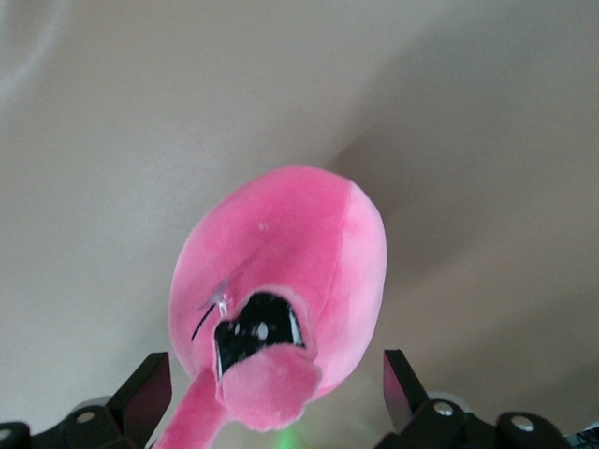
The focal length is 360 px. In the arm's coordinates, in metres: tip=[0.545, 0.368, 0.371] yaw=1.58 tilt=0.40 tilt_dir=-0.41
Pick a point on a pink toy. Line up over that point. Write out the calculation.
Pink toy: pixel (277, 290)
Going straight down, the gripper lands at: (305, 259)
Error right in the picture ~ -0.012 m
Error up in the picture ~ -0.005 m
Picture right, in the arm's axes = (cos(yaw), sin(yaw)) = (cos(1.58), sin(1.58)) = (-0.009, 1.000)
Picture up, in the arm's axes = (-sin(yaw), cos(yaw)) = (-1.000, -0.009)
Move = error right * picture right + error up * picture up = -0.012 * (-0.009, 1.000) + (-0.005) * (-1.000, -0.009) = (0.005, -0.012) m
Goal = tip + move = (0.545, 0.368) + (0.005, -0.012) = (0.550, 0.356) m
Length of the move = sqrt(0.005**2 + (-0.012)**2) = 0.013 m
Lined up before moving (within 0.02 m)? 0.013 < 0.02, so yes
